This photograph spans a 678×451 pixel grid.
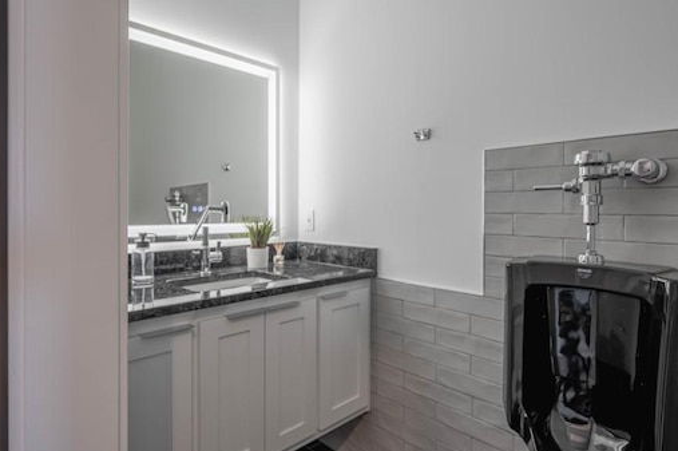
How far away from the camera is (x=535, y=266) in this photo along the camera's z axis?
47.1 inches

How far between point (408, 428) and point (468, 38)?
5.61 ft

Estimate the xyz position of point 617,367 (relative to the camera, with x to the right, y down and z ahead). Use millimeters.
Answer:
(737, 374, 1084)

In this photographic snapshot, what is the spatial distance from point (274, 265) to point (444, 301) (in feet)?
2.94

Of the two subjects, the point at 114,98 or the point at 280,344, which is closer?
the point at 114,98

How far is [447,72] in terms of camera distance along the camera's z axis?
1658 mm

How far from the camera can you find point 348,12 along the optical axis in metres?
2.04

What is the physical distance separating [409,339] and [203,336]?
923 mm

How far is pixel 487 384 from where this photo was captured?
61.4 inches

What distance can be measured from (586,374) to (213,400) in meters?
1.18

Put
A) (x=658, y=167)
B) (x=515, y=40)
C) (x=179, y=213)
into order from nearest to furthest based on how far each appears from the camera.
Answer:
(x=658, y=167), (x=515, y=40), (x=179, y=213)

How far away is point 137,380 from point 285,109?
1.64 metres

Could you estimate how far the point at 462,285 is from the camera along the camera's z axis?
164cm

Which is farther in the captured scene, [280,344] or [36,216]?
[280,344]

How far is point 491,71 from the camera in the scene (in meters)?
1.53

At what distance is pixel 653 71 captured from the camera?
1.19 meters

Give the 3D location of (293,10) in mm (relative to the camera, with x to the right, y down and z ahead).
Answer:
(-277, -1303, 2301)

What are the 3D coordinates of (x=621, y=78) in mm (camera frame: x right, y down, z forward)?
(887, -466, 1247)

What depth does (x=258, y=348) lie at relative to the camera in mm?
1521

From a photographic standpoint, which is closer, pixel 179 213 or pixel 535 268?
pixel 535 268

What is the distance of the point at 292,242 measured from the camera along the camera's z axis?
233 centimetres

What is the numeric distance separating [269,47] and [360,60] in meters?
0.59

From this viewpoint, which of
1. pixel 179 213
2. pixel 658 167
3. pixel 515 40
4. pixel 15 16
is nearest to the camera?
pixel 15 16
